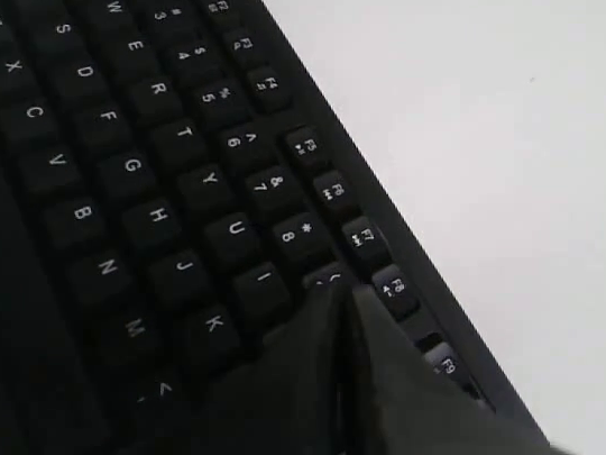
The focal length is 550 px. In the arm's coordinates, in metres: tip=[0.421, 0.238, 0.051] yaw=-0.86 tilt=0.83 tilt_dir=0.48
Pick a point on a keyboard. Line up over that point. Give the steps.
Keyboard: at (173, 182)
Where the gripper would land: (296, 380)
Error right in the image ≈ -0.042 m
Error up in the image ≈ 0.059 m
Image right, in the arm's axes = (cos(yaw), sin(yaw)) = (cos(-0.86), sin(-0.86)) = (0.652, -0.758)
Image up, in the arm's axes = (-sin(yaw), cos(yaw)) = (0.758, 0.652)
Move = error right × image right + error up × image up = -0.042 × (0.652, -0.758) + 0.059 × (0.758, 0.652) = (0.017, 0.070) m
New position = tip + move = (0.421, 0.238) + (0.017, 0.070) = (0.438, 0.308) m
Length of the move = √(0.017² + 0.070²) = 0.072 m
Lined up already (within 0.02 m)? 0.072 ≥ 0.02, so no
